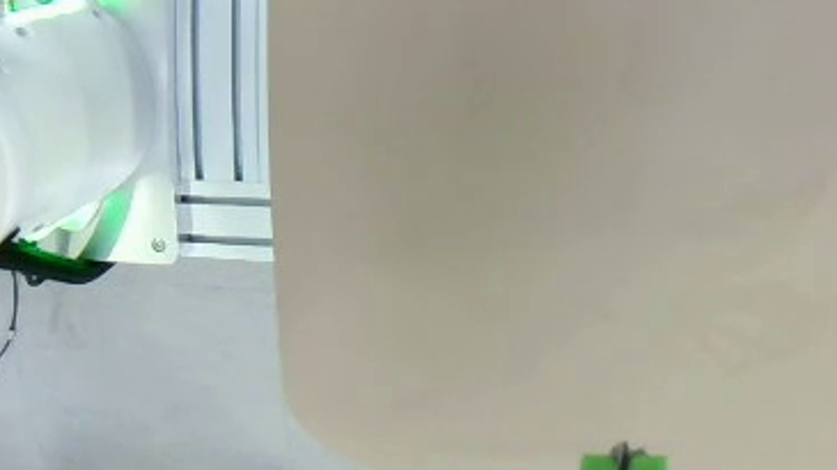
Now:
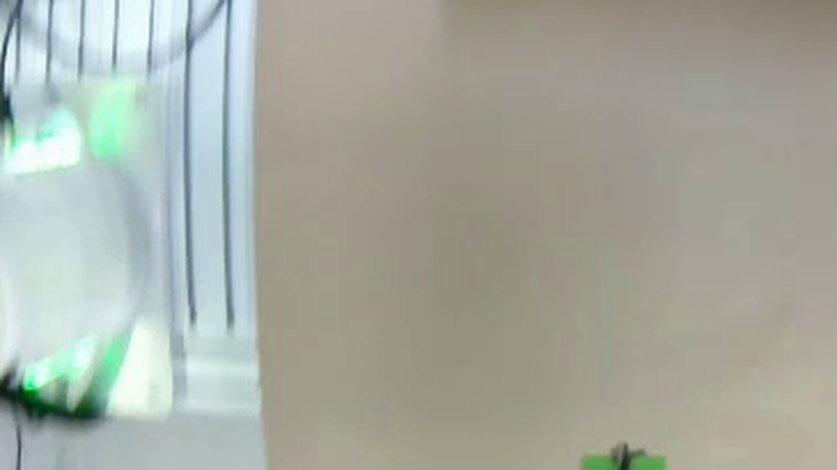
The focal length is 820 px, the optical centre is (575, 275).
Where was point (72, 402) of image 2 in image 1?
[72, 254]
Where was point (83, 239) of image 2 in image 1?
[87, 97]
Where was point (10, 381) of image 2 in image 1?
[9, 241]
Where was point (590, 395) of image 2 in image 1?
[610, 264]
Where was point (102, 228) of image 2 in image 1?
[106, 84]
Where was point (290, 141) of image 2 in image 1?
out of view
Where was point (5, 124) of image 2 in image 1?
out of view
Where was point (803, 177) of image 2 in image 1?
out of view
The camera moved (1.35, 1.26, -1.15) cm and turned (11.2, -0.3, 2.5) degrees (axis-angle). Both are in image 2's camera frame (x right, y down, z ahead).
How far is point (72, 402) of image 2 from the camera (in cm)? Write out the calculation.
Match in image 1: (72, 254)
Lens distortion: too large to triangulate
Estimated depth: about 51.7 cm
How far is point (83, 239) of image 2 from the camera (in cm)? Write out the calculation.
Match in image 1: (87, 97)
Lens distortion: too large to triangulate
Estimated depth: about 44.9 cm
